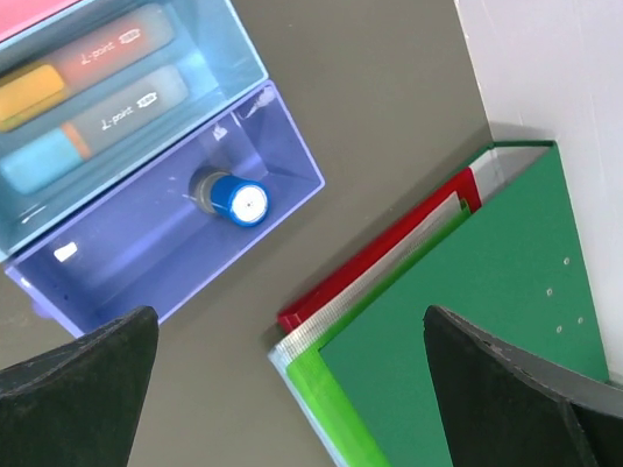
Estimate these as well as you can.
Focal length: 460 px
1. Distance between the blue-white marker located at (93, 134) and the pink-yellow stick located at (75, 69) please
approx. 1.4 in
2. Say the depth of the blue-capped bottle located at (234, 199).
approx. 10.5 in
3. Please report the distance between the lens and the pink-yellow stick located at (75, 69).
approx. 10.1 in
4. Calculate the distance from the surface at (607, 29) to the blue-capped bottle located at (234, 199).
approx. 11.9 in
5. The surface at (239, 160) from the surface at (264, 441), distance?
approx. 9.5 in
